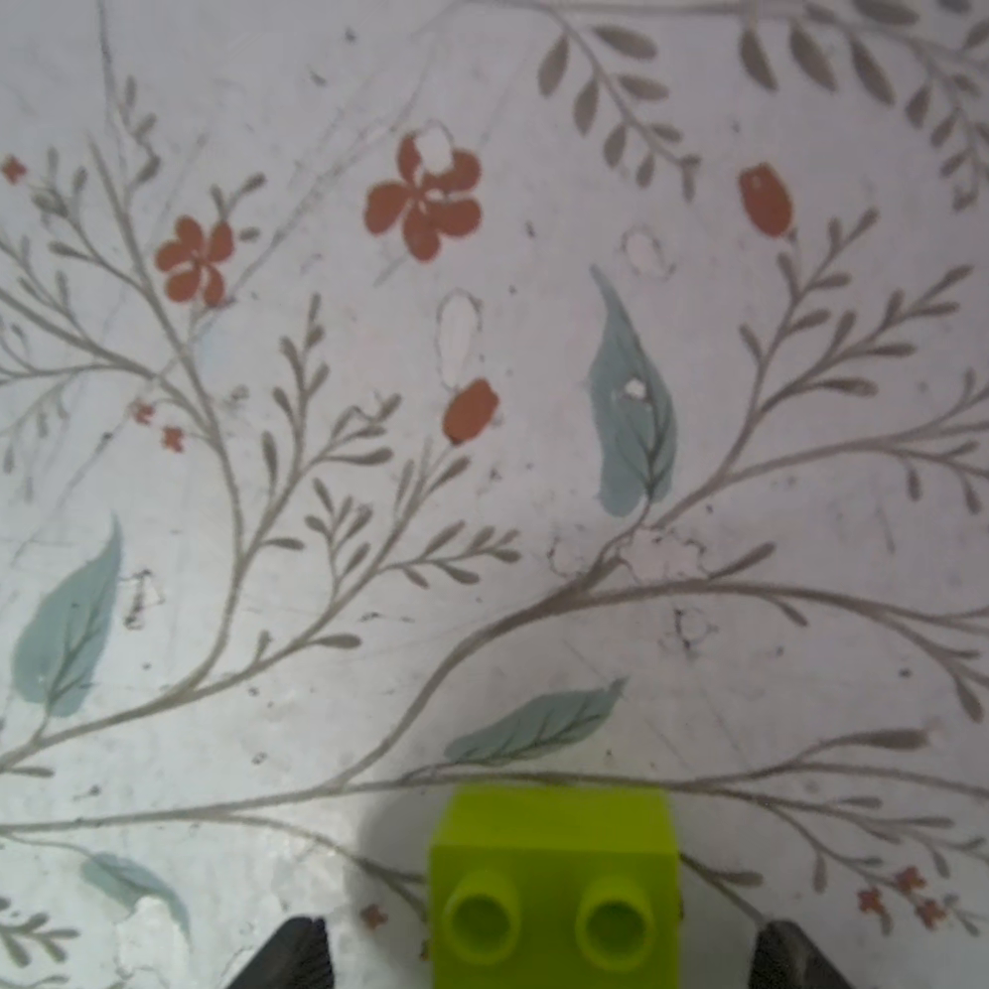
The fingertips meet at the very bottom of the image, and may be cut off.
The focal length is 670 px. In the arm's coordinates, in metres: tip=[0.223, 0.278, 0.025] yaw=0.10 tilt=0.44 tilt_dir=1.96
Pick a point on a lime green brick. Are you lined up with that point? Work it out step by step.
Lime green brick: pixel (551, 866)
Spot straight below the gripper: (544, 963)
Gap right in the picture ≈ 0.002 m
Gap up in the picture ≈ 0.019 m
Picture right, in the arm's axes = (cos(yaw), sin(yaw)) = (cos(0.10), sin(0.10)) = (0.995, 0.100)
Picture up, in the arm's axes = (-sin(yaw), cos(yaw)) = (-0.100, 0.995)
Move = gap right × picture right + gap up × picture up = 0.002 × (0.995, 0.100) + 0.019 × (-0.100, 0.995) = (0.000, 0.019) m
Target = tip + move = (0.223, 0.278) + (0.000, 0.019) = (0.223, 0.297) m
Length of the move = √(0.000² + 0.019²) = 0.019 m
Lined up (within 0.02 m)? 0.019 < 0.02, so yes
